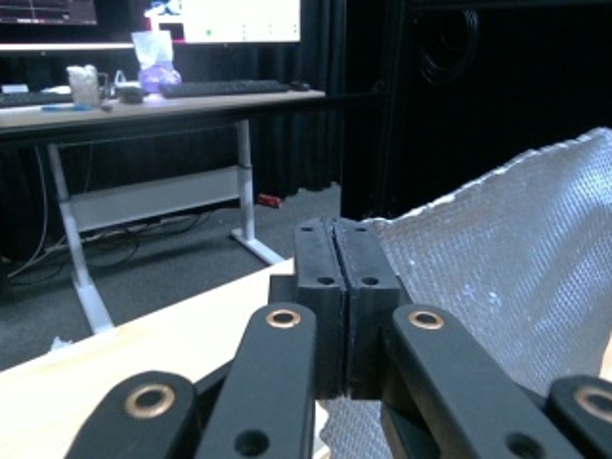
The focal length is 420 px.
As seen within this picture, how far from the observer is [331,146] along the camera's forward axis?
2667 millimetres

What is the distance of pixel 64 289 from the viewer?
159.0 centimetres

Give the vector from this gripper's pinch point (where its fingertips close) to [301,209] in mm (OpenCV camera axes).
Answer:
(-36, -123, 2298)

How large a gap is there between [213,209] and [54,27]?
3.818ft

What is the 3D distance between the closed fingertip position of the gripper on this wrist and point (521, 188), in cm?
12.3

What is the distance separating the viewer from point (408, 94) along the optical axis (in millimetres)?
1453

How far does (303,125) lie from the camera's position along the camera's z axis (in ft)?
8.109

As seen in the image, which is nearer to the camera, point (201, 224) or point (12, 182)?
point (12, 182)

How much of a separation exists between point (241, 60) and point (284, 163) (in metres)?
0.699

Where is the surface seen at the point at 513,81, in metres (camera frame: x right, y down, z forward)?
(0.585, -0.419, 1.193)

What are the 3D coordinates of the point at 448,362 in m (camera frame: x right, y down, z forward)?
(0.020, 0.019, 0.060)

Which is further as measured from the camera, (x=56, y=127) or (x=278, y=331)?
(x=56, y=127)

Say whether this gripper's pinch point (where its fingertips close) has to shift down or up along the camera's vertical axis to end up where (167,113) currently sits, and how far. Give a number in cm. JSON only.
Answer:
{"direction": "up", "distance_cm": 30.4}

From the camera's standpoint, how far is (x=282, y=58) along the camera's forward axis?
211.0 centimetres

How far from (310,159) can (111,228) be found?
123.1 cm

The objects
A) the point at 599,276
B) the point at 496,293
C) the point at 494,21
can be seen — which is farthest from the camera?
the point at 494,21

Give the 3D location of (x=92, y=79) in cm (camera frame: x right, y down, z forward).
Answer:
(-56.9, -40.0, 107.8)

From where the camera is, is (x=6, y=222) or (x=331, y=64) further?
(x=331, y=64)

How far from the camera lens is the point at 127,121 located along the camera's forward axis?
970 millimetres

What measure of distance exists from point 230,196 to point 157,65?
655mm

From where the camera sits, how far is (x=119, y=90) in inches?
48.50

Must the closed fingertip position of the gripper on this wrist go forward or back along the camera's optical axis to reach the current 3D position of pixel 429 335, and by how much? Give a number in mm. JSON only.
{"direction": "back", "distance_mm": 47}

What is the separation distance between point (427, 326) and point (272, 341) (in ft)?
0.087

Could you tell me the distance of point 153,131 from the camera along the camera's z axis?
1.020 meters

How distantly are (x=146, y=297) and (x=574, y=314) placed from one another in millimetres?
1562

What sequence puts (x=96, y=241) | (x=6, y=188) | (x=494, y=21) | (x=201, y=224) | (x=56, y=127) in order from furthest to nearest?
(x=201, y=224) > (x=96, y=241) > (x=6, y=188) > (x=494, y=21) > (x=56, y=127)

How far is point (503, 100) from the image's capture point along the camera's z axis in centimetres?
122.9
